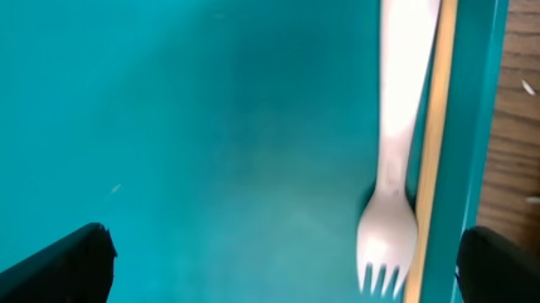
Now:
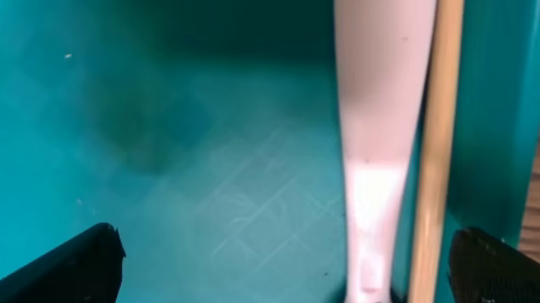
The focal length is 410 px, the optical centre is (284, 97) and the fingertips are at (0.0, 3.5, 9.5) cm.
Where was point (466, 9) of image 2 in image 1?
[460, 1]
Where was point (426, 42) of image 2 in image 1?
[434, 20]
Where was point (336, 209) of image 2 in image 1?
[373, 127]
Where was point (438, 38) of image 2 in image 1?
[442, 18]
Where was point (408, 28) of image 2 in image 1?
[424, 10]
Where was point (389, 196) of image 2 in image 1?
[407, 116]
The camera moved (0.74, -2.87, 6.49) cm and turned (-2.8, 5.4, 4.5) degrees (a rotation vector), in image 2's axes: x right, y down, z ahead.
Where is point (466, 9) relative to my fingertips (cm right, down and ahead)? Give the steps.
In image 1: (460, 1)
Lens distortion: small
With the camera's turn undone = (460, 1) rotated by (2.8, -5.4, -4.5) degrees = (409, -29)
Shift in x = 409 − 466 = -57 px
Pixels from centre = 409 − 284 = 125 px
Depth = (focal length × move right − pixels from centre × move ahead) / shift = (410 × 0.74 − 125 × 6.49) / (-57) = (303.4 − 811.25) / (-57) = -507.85 / (-57) = 8.9 cm
Right of the camera = (x − centre x) × depth / focal length = (466 − 284) × 8.9 / 410 = 4.0 cm
Down from the camera = (y − centre y) × depth / focal length = (9 − 97) × 8.9 / 410 = -1.9 cm
Offset = (right, down, depth) − fingertips = (4.0, -1.9, 8.9) − (0.0, 3.5, 9.5) = (4.0, -5.4, -0.6) cm
Would the fingertips close on that exact spot? no
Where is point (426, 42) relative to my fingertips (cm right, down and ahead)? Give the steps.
In image 1: (434, 20)
Lens distortion: small
With the camera's turn undone = (434, 20) rotated by (2.8, -5.4, -4.5) degrees = (386, -8)
Shift in y = -8 − 42 = -50 px
Pixels from centre = -8 − 97 = -105 px
Depth = (focal length × move down − pixels from centre × move ahead) / shift = (410 × (-2.87) − (-105) × 6.49) / (-50) = (-1176.7 − (-681.45)) / (-50) = -495.25 / (-50) = 9.9 cm
Right of the camera = (x − centre x) × depth / focal length = (426 − 284) × 9.9 / 410 = 3.4 cm
Down from the camera = (y − centre y) × depth / focal length = (42 − 97) × 9.9 / 410 = -1.3 cm
Offset = (right, down, depth) − fingertips = (3.4, -1.3, 9.9) − (0.0, 3.5, 9.5) = (3.4, -4.8, 0.4) cm
Would the fingertips close on that exact spot? no
